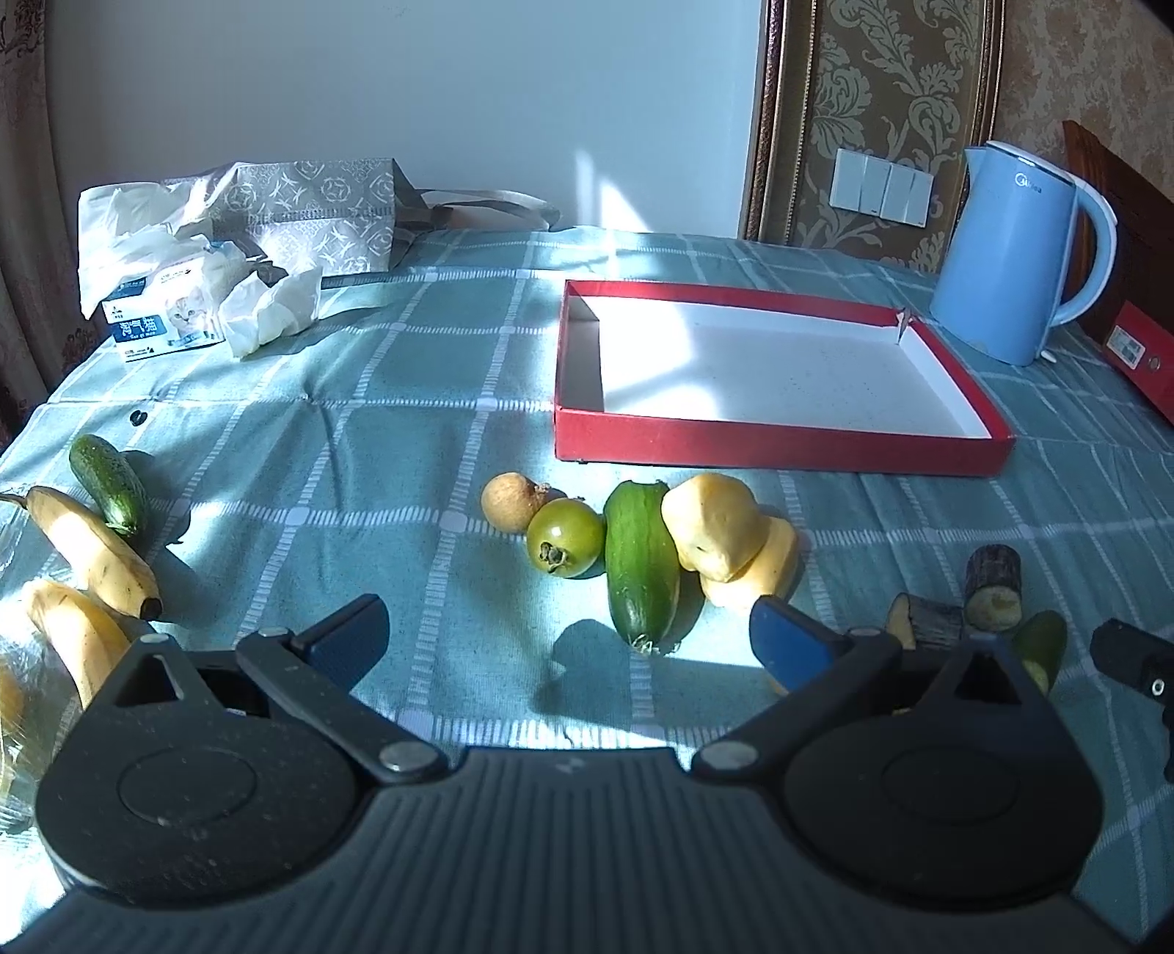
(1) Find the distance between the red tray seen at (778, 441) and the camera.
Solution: It's roughly 283 mm from the lens.
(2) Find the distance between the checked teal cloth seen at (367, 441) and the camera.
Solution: It's roughly 308 mm from the lens.
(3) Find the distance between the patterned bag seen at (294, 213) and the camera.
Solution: It's roughly 458 mm from the lens.
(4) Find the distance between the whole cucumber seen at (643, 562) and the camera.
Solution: It's roughly 216 mm from the lens.
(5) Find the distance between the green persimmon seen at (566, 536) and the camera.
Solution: It's roughly 227 mm from the lens.
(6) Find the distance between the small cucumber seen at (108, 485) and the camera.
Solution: It's roughly 235 mm from the lens.
